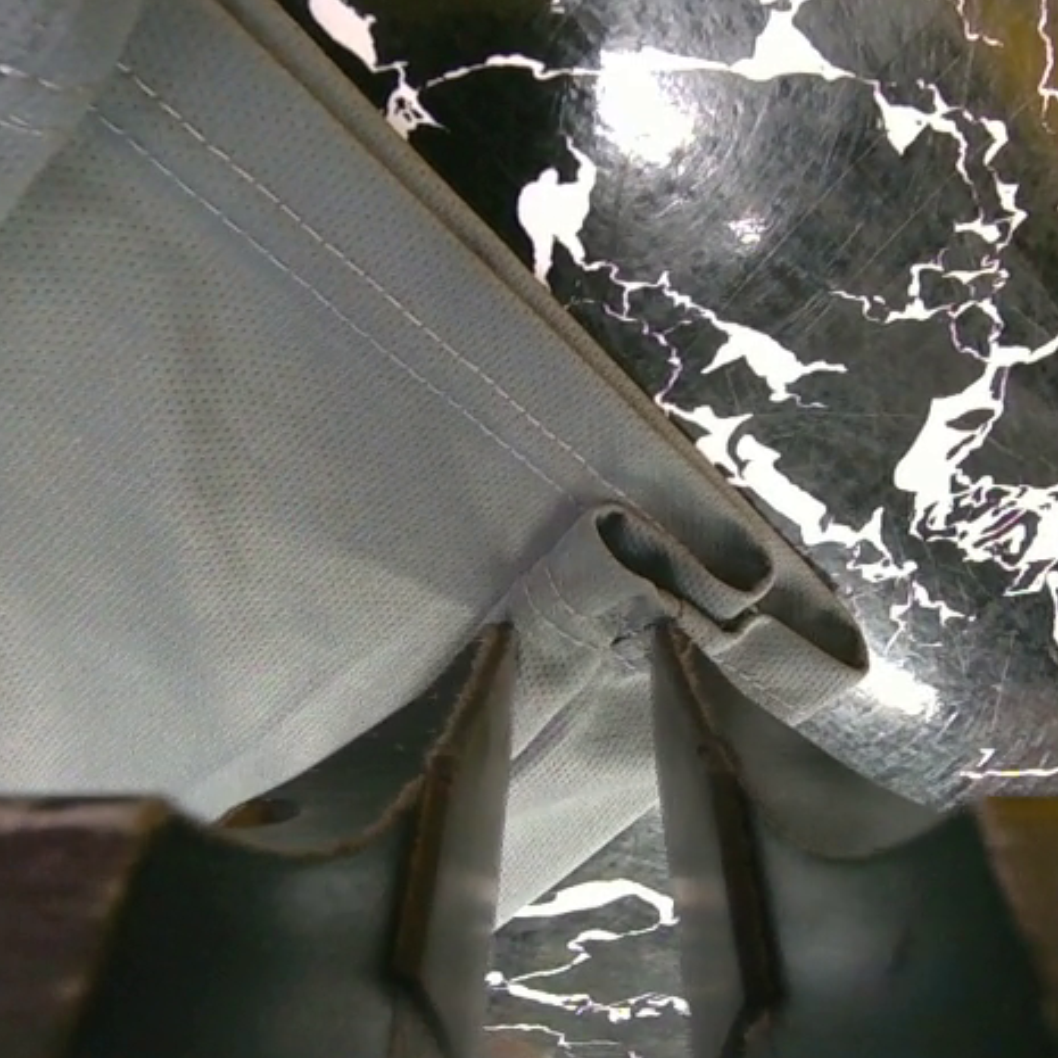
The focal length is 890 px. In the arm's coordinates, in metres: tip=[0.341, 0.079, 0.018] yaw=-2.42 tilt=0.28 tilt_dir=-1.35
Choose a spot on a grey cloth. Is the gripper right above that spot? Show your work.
Grey cloth: pixel (226, 422)
Spot straight below the gripper: (580, 644)
Error right in the picture ≈ -0.049 m
Error up in the picture ≈ 0.043 m
Picture right, in the arm's axes = (cos(yaw), sin(yaw)) = (cos(-2.42), sin(-2.42)) = (-0.751, -0.661)
Picture up, in the arm's axes = (-sin(yaw), cos(yaw)) = (0.661, -0.751)
Move = error right × picture right + error up × picture up = -0.049 × (-0.751, -0.661) + 0.043 × (0.661, -0.751) = (0.065, 0.000) m
Target = tip + move = (0.341, 0.079) + (0.065, 0.000) = (0.406, 0.079) m
Distance to move = √(0.065² + 0.000²) = 0.065 m
Lined up (within 0.02 m)? 0.065 ≥ 0.02, so no
